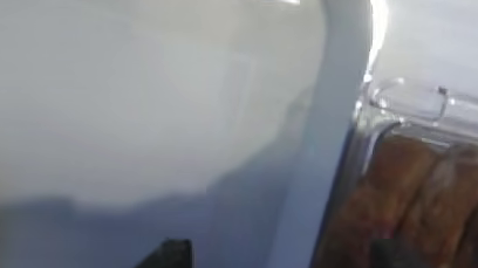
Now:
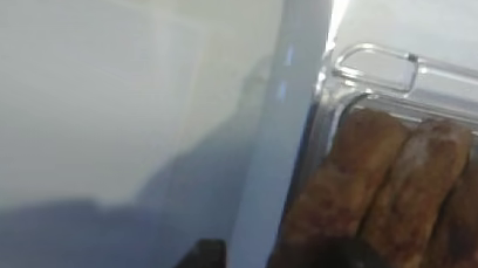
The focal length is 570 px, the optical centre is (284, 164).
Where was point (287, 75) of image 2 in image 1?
[327, 104]
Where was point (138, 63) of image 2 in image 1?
[196, 92]
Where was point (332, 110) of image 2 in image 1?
[368, 136]
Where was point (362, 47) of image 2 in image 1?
[397, 81]
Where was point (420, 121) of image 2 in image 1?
[448, 146]
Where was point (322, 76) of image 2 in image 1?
[359, 105]
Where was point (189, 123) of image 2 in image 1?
[238, 145]
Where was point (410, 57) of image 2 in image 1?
[440, 90]
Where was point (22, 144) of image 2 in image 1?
[94, 162]
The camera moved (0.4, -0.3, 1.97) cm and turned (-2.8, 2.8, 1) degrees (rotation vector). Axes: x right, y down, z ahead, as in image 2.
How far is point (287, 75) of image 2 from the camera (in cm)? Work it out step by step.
Same point in image 1: (327, 104)
Lens distortion: small
With the camera's turn undone = (327, 104) rotated by (2.8, -2.8, -1) degrees = (298, 75)
Disparity in x = 298 − 287 = 11 px
Pixels from centre = 298 − 284 = 14 px
Depth = (focal length × move right − pixels from centre × move ahead) / disparity = (570 × 0.4 − 14 × 1.97) / 11 = (228 − 27.58) / 11 = 200.42 / 11 = 18.2 cm
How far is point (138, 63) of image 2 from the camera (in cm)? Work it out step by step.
Same point in image 1: (196, 92)
Lens distortion: small
With the camera's turn undone = (196, 92) rotated by (2.8, -2.8, -1) degrees = (165, 65)
Disparity in x = 165 − 138 = 27 px
Pixels from centre = 165 − 284 = -119 px
Depth = (focal length × move right − pixels from centre × move ahead) / disparity = (570 × 0.4 − (-119) × 1.97) / 27 = (228 − (-234.43)) / 27 = 462.43 / 27 = 17.1 cm
